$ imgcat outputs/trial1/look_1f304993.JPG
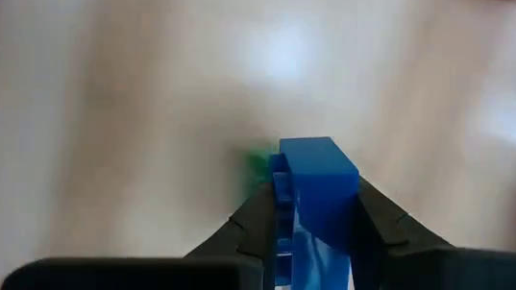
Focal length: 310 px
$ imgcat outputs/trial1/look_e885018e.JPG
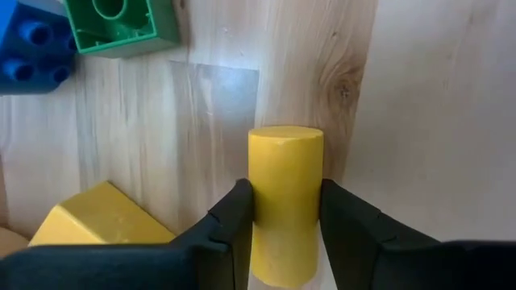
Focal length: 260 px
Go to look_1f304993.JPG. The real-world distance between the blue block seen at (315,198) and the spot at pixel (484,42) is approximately twenty-four centimetres.
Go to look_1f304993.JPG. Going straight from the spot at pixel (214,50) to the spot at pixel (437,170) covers twenty centimetres.
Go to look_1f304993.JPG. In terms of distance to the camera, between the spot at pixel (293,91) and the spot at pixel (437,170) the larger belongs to the spot at pixel (437,170).
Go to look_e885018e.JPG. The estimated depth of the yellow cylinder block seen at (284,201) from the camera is nine centimetres.
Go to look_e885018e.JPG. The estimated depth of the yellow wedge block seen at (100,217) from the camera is eleven centimetres.
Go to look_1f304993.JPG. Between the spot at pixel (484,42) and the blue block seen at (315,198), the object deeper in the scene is the spot at pixel (484,42).
